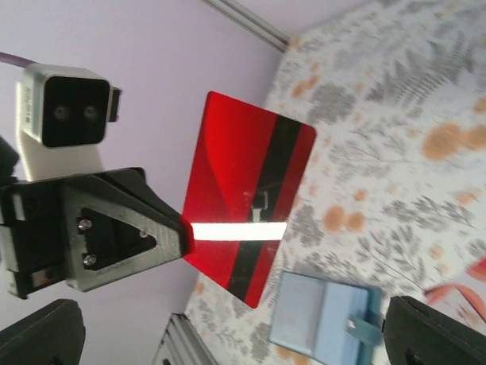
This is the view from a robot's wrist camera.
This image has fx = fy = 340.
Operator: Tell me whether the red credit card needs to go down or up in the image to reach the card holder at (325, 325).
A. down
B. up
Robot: A
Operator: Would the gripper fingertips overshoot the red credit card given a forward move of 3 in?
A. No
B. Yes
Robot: B
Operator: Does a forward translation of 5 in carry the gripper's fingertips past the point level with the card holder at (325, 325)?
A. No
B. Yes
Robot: A
